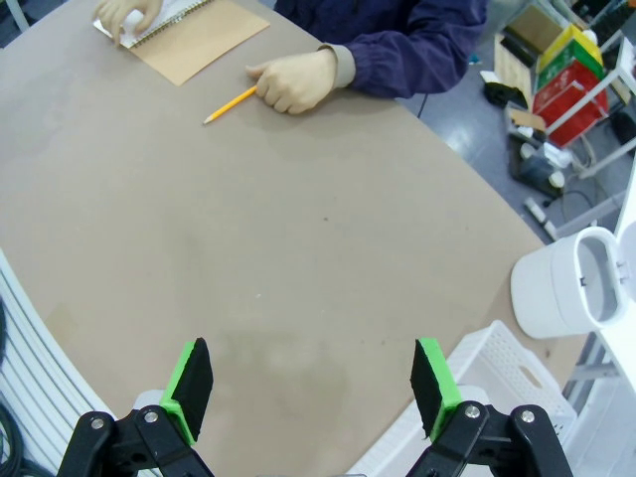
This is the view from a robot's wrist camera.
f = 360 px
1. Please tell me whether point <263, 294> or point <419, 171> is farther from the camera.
I'd go with point <419, 171>.
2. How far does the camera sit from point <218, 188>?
447mm.
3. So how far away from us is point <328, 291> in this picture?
Close to 435mm.
